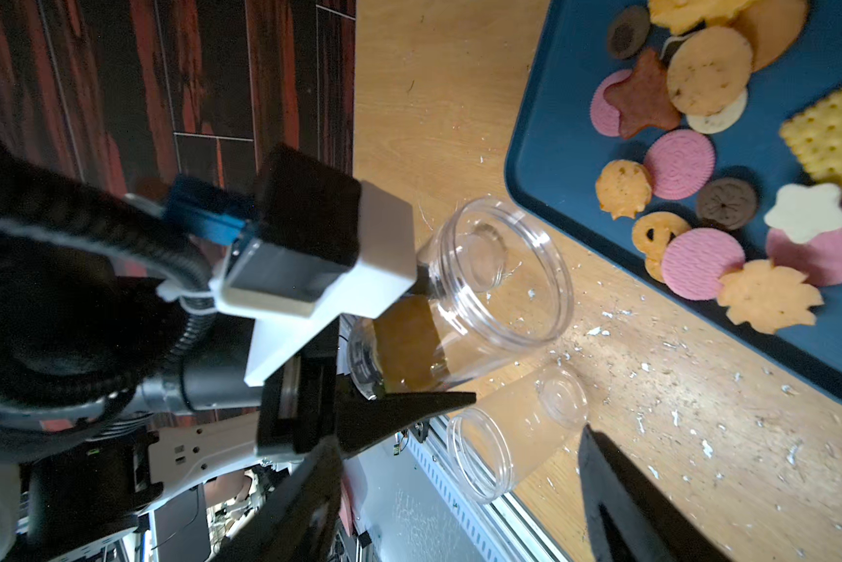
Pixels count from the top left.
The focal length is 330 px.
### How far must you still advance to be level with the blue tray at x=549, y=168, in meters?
The blue tray at x=549, y=168 is 0.246 m ahead.

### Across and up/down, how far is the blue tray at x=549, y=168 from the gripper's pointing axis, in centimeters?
The in-plane displacement from the gripper axis to the blue tray at x=549, y=168 amounts to 8.4 cm to the right and 2.7 cm up.

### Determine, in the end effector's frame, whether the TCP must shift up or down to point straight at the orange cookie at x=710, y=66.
To aim directly at the orange cookie at x=710, y=66, the end effector must shift, in its own frame, up.

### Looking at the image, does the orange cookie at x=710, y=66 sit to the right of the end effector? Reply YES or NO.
YES

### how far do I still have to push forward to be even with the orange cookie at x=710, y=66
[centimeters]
16.3 cm or so.

